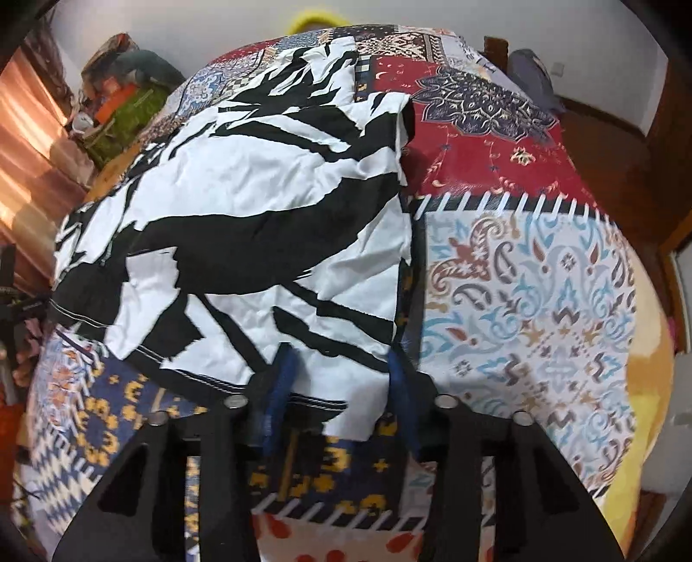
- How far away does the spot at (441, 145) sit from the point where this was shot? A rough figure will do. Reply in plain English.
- The depth is 13 cm.
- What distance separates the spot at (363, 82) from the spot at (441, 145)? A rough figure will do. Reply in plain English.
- Just about 12 cm.
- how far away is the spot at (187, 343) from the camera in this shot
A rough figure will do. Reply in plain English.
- Roughly 12 cm.
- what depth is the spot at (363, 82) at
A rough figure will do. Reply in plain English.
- I'd say 19 cm.
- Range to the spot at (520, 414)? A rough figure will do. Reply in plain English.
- The depth is 6 cm.
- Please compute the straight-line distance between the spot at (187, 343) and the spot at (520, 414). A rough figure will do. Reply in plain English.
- Somewhere around 15 cm.
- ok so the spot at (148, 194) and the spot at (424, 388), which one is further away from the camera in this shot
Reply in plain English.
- Farther: the spot at (148, 194)
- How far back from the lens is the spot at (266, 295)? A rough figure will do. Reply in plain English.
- The camera is 12 cm from the spot at (266, 295).
